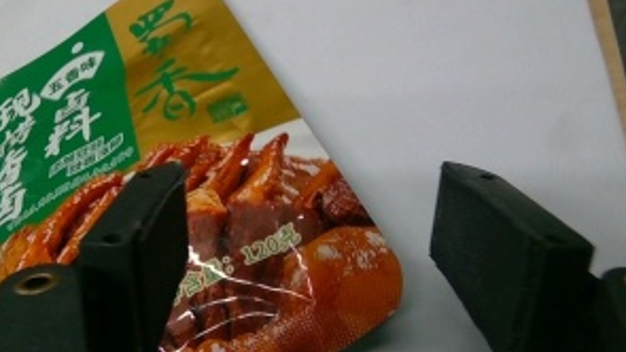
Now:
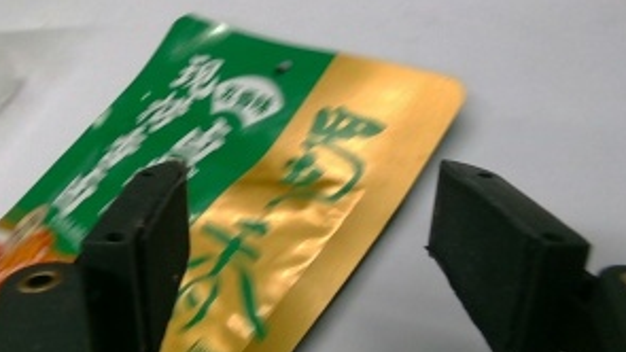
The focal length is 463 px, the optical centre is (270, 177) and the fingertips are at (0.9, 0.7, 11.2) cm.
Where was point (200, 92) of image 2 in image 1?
[31, 108]
